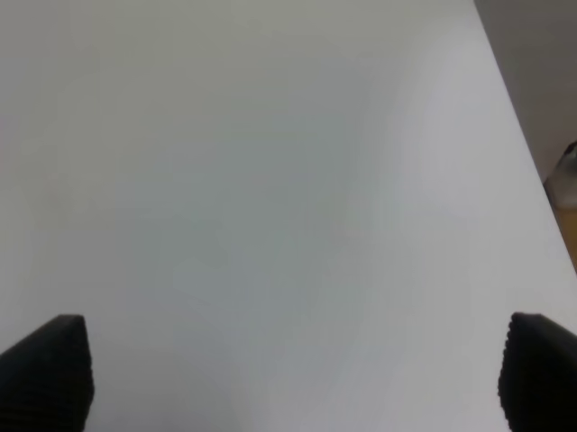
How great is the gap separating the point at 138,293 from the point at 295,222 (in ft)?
0.422

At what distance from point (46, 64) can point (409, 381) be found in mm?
436

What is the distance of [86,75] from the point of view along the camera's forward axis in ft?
1.708

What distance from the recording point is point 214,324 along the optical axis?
0.375 meters

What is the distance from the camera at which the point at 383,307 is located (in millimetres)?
365

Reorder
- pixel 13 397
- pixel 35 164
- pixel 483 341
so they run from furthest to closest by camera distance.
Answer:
1. pixel 35 164
2. pixel 483 341
3. pixel 13 397

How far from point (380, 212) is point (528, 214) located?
0.104 metres

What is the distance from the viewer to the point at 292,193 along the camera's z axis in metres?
0.445

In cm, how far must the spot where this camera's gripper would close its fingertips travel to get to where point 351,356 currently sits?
23.8

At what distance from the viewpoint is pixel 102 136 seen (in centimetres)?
48.1

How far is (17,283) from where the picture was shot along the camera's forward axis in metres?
0.405

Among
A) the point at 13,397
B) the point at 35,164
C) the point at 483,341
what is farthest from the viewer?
the point at 35,164

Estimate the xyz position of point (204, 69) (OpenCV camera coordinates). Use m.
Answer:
(-0.082, -0.140, 0.522)

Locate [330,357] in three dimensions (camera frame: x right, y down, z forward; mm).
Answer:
(25, 90, 350)

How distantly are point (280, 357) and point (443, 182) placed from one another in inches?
7.16

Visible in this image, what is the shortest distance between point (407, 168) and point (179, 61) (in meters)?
0.247

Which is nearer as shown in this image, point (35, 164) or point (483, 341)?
point (483, 341)

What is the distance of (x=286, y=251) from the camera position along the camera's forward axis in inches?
16.27

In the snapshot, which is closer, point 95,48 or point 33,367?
point 33,367

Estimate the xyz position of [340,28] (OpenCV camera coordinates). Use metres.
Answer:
(0.049, -0.186, 0.545)

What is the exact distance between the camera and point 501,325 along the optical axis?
13.70 inches

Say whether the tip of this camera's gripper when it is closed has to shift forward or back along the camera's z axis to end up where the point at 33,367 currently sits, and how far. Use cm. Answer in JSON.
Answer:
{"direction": "back", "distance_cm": 2.6}

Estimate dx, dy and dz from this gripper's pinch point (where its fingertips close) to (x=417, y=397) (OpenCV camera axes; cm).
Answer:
(7.3, 7.8, 20.9)

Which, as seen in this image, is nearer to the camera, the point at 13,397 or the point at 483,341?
the point at 13,397

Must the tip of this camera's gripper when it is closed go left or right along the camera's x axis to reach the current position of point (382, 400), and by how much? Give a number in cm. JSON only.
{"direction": "right", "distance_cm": 5.3}

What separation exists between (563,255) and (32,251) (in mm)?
383

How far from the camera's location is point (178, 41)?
54.6 cm
